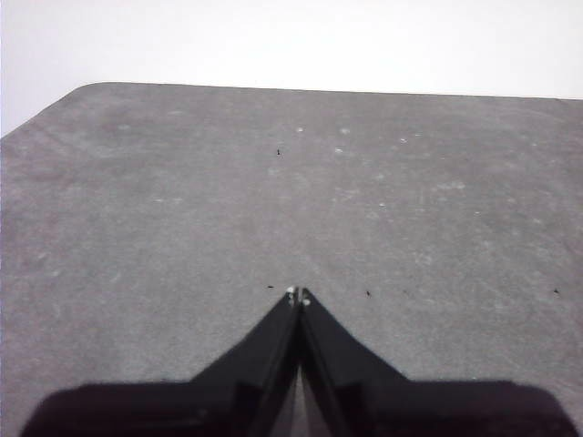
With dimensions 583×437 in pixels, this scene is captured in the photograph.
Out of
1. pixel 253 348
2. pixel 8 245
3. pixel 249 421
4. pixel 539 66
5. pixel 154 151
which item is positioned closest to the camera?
pixel 249 421

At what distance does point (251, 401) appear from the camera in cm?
6.6

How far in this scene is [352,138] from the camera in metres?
0.563

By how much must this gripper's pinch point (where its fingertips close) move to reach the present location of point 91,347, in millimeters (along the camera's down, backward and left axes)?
(53, -127, 129)

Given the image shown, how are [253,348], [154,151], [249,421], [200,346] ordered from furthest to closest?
[154,151]
[200,346]
[253,348]
[249,421]

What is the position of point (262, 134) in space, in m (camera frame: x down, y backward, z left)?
(-0.116, -0.563, 0.048)

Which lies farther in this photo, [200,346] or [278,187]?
[278,187]

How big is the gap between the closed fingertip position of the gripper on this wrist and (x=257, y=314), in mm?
162

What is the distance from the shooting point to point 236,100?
68.0cm

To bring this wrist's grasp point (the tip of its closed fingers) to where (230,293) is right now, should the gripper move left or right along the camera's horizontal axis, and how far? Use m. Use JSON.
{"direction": "left", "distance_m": 0.050}

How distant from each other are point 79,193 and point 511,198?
44.4 centimetres

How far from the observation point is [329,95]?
72.6 cm

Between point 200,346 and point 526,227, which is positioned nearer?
point 200,346

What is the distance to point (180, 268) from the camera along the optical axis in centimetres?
32.5

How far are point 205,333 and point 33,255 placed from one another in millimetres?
167

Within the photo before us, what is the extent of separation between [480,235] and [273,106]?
39.8cm

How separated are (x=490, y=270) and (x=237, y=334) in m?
0.211

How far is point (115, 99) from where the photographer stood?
2.164 ft

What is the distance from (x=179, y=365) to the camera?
25.1 centimetres

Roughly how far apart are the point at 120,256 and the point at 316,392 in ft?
0.925

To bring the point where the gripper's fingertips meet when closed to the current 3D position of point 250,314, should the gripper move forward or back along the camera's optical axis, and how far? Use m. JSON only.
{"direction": "forward", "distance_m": 0.154}

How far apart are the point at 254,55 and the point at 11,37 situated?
402mm

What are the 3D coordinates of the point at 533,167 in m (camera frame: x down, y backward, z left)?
(-0.063, -0.509, -0.288)

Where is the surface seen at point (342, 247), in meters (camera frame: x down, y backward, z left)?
(0.024, -0.357, -0.038)

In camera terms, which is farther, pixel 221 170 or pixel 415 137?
pixel 415 137

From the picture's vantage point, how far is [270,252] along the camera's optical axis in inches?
13.64

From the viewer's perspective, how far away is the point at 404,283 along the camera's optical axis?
322 millimetres
